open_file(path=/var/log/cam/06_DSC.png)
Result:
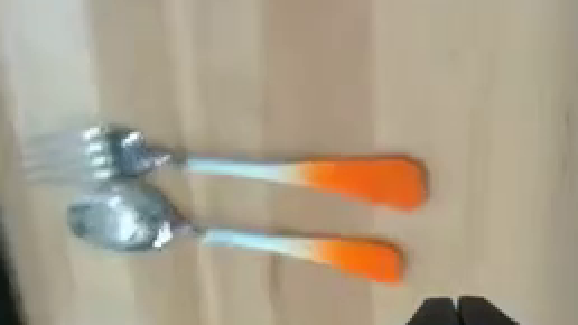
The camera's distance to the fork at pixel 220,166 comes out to thirty-two centimetres.
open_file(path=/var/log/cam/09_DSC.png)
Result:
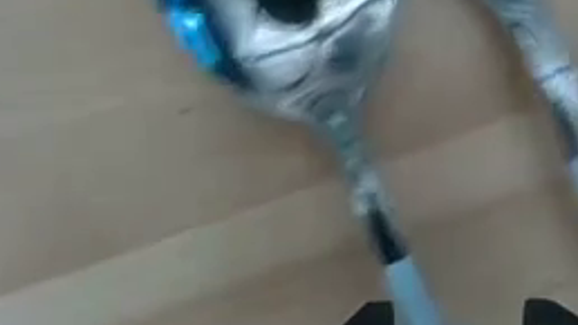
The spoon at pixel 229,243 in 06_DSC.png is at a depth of thirty-three centimetres.
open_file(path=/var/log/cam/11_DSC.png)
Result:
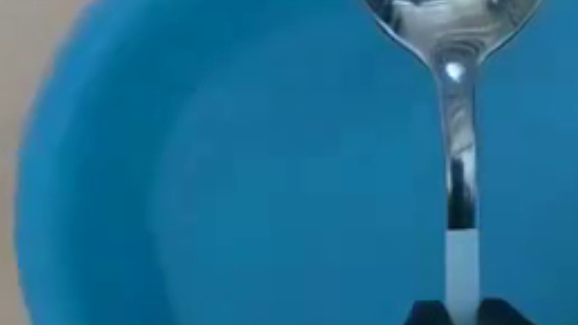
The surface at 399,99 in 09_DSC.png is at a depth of eleven centimetres.
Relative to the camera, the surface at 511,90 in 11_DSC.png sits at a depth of sixteen centimetres.
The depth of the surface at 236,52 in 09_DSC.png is ten centimetres.
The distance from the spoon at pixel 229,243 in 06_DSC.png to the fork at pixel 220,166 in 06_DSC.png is four centimetres.
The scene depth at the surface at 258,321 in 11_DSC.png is sixteen centimetres.
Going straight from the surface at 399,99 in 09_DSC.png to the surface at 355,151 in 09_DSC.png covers one centimetre.
